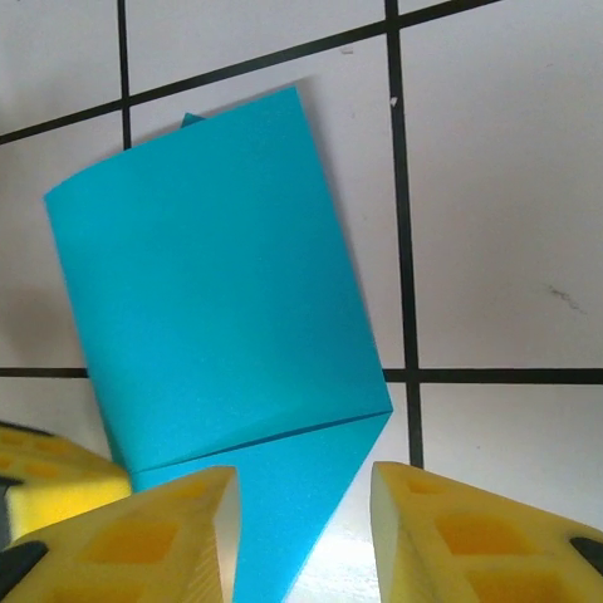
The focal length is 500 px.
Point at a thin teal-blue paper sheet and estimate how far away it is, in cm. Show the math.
Position in the image: (226, 339)
Opposite edges: (164, 135), (297, 572)
Span in pixels = sqrt((297 - 164)**2 + (572 - 135)**2) = 457 px
Actual span ~ 14.9 cm
Distance = focal length * actual span / span in pixels = 500 * 14.9 / 457 = 16.3 cm
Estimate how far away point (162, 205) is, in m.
0.168
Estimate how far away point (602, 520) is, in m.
0.120
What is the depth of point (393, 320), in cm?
14.2
